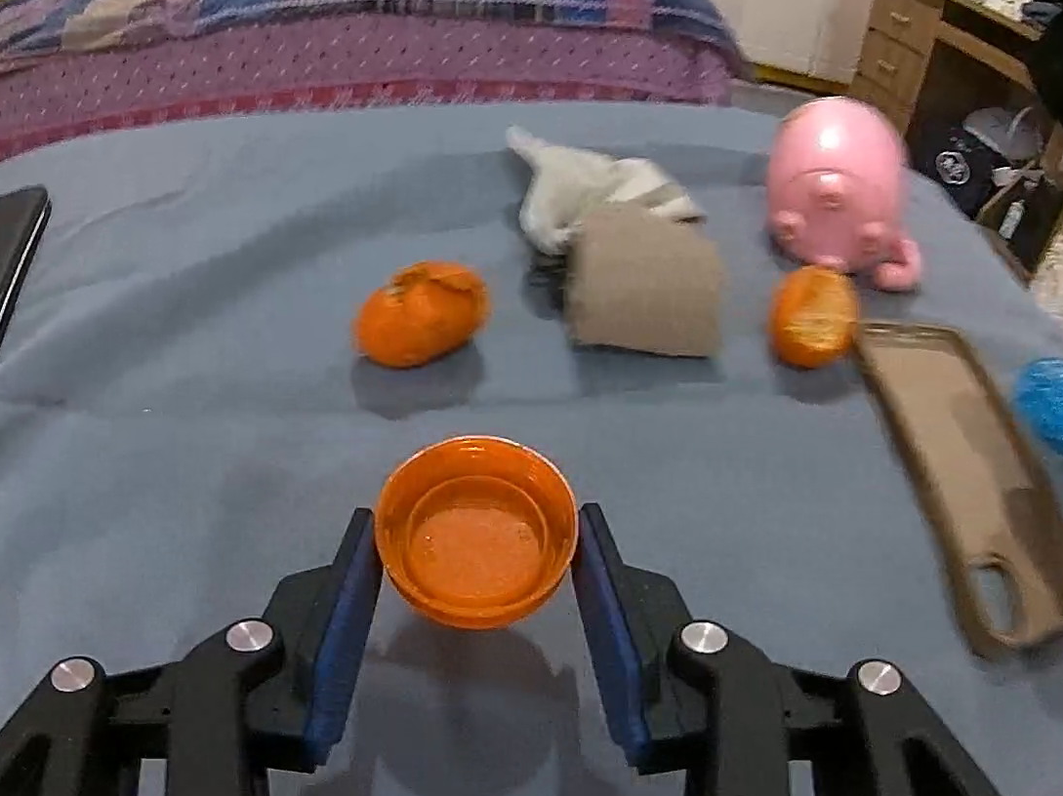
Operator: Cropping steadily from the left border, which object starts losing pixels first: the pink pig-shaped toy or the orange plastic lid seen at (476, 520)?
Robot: The orange plastic lid
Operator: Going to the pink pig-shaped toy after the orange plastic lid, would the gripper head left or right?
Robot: Right
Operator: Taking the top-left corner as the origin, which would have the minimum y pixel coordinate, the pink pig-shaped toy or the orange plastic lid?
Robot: The pink pig-shaped toy
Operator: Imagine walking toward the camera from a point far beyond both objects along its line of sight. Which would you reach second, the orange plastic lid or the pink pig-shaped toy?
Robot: The orange plastic lid
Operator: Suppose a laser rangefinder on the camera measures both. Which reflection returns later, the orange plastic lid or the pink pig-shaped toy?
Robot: The pink pig-shaped toy
